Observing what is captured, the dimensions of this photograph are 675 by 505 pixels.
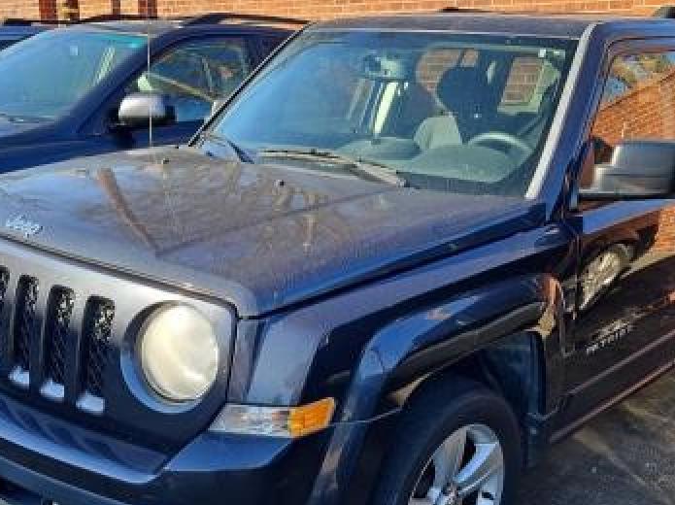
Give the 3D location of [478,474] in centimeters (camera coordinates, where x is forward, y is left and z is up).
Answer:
(274, -44, -70)

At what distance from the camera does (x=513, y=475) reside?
2885 millimetres

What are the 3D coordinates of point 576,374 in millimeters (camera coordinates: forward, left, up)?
(3077, -838, -427)

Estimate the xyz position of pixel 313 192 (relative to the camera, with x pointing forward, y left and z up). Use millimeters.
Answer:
(2850, 76, 187)

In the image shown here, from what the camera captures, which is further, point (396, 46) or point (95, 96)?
point (95, 96)

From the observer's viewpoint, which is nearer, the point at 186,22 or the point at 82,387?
the point at 82,387

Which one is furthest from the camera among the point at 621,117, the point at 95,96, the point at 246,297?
the point at 95,96

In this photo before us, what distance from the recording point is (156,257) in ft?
7.42

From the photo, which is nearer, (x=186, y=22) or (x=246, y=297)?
(x=246, y=297)

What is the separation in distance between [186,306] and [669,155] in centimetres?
161

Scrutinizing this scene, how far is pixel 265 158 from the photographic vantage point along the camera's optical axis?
3.33m

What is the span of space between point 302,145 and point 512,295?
3.67ft

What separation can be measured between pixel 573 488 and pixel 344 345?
1.92 metres

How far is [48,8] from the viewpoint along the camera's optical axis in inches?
590

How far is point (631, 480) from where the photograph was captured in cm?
372

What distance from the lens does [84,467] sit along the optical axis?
85.6 inches

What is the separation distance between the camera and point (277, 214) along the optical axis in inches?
103

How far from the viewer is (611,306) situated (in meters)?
3.21

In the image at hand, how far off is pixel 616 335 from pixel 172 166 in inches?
68.9

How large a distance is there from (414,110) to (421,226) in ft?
2.97

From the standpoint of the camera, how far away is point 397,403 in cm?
230

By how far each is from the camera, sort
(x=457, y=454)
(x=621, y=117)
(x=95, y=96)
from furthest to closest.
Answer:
(x=95, y=96)
(x=621, y=117)
(x=457, y=454)

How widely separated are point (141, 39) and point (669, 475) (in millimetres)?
3776
